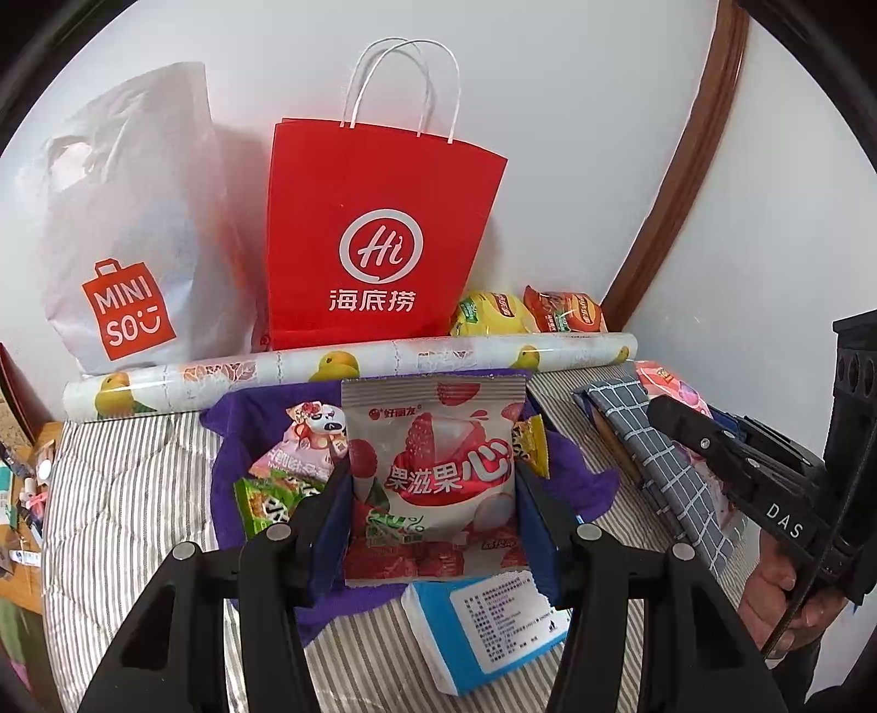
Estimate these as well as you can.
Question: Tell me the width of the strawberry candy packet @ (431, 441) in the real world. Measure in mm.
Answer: 52 millimetres

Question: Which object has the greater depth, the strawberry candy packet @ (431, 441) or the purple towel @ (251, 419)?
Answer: The purple towel

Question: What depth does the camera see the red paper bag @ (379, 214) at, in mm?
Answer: 284 millimetres

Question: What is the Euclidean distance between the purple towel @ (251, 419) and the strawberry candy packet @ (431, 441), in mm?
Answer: 240 millimetres

